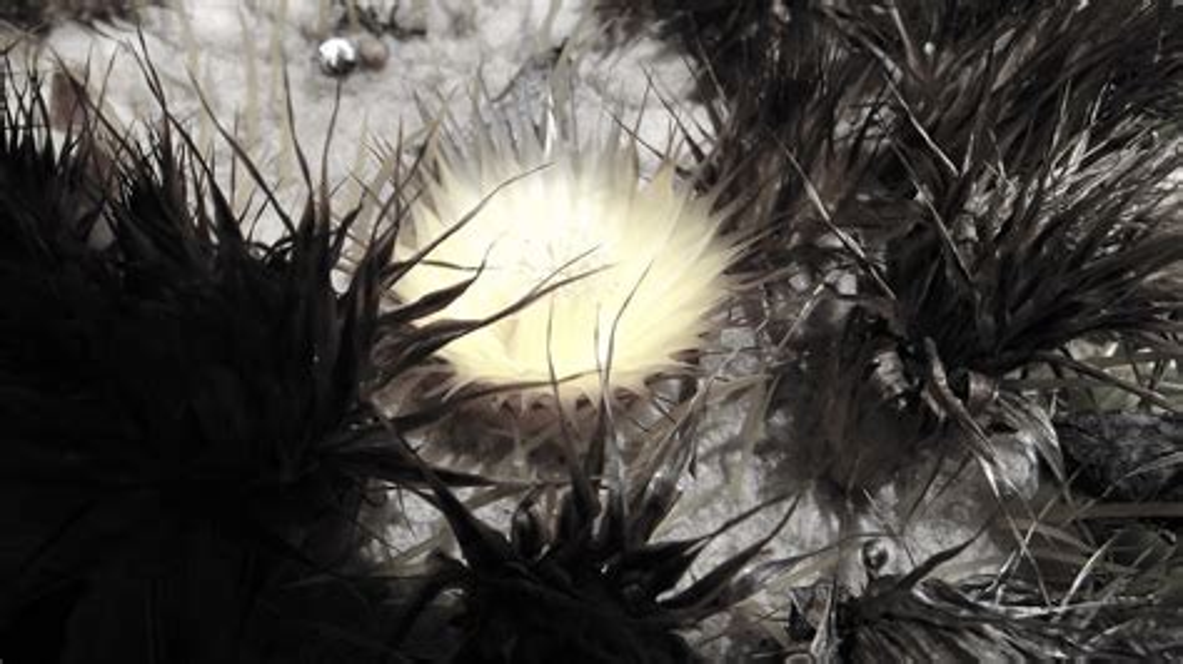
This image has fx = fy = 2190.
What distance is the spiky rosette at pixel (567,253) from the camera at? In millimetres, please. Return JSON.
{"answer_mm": 532}
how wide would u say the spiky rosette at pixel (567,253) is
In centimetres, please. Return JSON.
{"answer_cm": 7.5}
